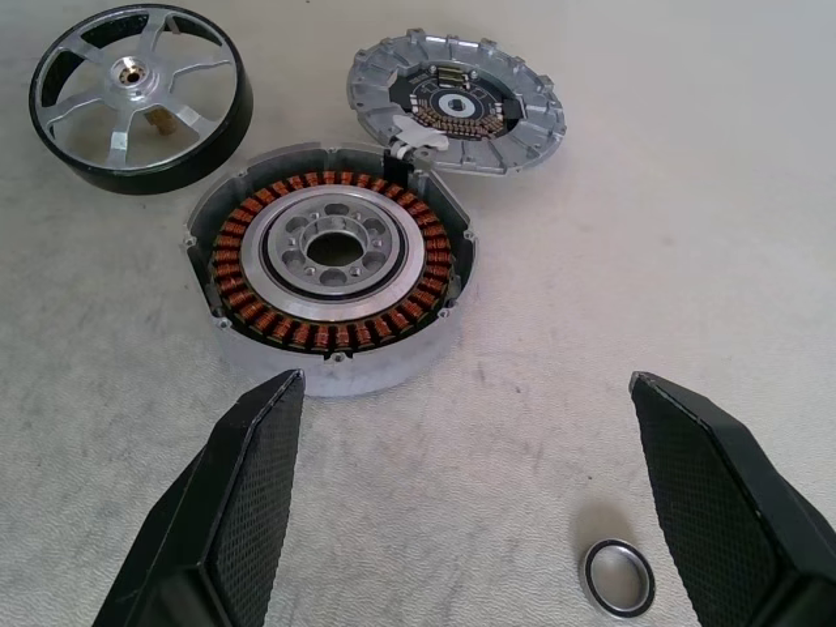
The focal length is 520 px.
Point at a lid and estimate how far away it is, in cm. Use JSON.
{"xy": [465, 90], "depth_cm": 22.2}
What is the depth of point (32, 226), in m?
0.19
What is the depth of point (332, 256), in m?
0.17
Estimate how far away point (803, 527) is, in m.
0.06
